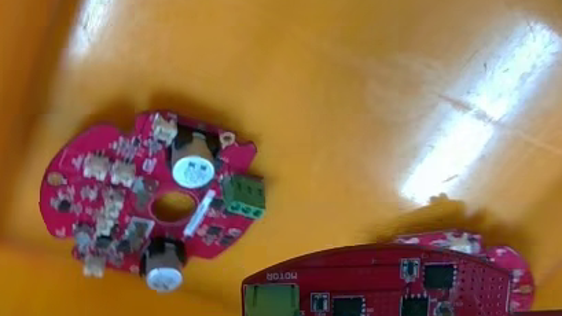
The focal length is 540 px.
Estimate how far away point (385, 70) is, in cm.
21.0
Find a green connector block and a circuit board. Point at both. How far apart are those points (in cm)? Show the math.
Green connector block: at (239, 194), depth ≈ 22.0 cm
Circuit board: at (106, 191), depth ≈ 21.7 cm
Offset in the image plane ≈ 5.4 cm
Depth offset = 22.0 - 21.7 = 0.3 cm
Total distance = sqrt(offset in the image plane^2 + depth offset^2) = sqrt(5.4^2 + 0.3^2) = 5.4 cm
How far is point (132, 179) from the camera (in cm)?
21.1
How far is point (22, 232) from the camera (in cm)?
24.3
